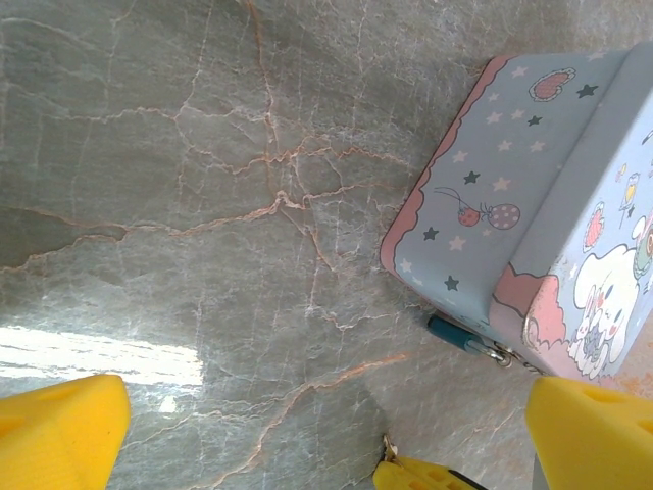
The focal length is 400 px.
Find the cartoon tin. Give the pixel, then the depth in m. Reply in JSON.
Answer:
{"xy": [510, 195], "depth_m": 0.158}

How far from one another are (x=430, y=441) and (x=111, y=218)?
26.9 centimetres

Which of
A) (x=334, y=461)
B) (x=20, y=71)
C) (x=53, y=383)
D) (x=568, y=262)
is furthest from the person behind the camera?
(x=334, y=461)

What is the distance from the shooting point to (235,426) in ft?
0.56

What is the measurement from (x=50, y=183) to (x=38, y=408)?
0.06m

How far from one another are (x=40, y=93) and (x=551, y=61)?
0.19m

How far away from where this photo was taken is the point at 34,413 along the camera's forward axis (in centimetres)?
7.1

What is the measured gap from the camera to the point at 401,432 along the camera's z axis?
260 millimetres

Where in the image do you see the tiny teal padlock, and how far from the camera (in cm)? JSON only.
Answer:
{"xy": [456, 333], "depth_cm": 22.4}

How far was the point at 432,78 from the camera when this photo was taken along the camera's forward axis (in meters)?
0.18

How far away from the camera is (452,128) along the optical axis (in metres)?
0.19

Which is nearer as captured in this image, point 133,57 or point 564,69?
point 133,57

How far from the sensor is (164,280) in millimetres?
132

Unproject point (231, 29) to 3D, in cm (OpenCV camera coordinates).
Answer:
(-2.7, -6.5, 12.0)

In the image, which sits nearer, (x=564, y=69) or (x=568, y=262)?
(x=568, y=262)

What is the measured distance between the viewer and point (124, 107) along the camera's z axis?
11.0 centimetres

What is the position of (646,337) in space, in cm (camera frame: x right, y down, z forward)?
(50.0, 14.1, 61.2)

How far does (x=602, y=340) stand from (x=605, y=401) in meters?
0.16

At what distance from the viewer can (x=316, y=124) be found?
149 mm
